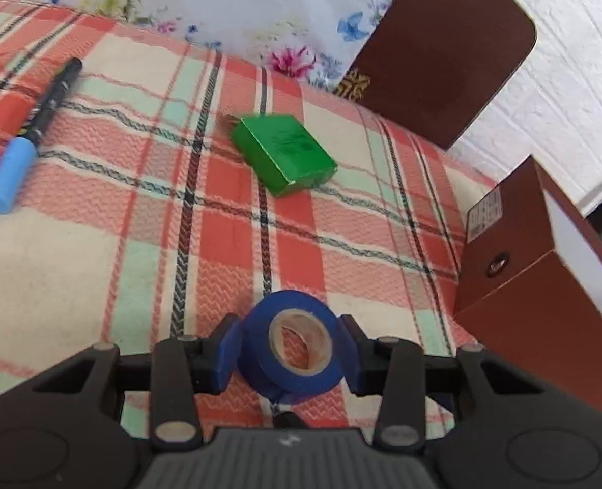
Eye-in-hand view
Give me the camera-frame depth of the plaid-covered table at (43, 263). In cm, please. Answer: Roughly 13.9 centimetres.
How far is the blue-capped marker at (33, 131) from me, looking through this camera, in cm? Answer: I'd estimate 15.6 centimetres.
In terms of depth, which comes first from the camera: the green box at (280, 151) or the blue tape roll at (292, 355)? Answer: The blue tape roll is closer.
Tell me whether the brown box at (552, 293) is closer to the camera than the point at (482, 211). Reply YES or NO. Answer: YES.
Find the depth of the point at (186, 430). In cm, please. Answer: Somewhere near 6.2 centimetres.
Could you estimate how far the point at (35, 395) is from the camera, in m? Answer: 0.061 metres from the camera.
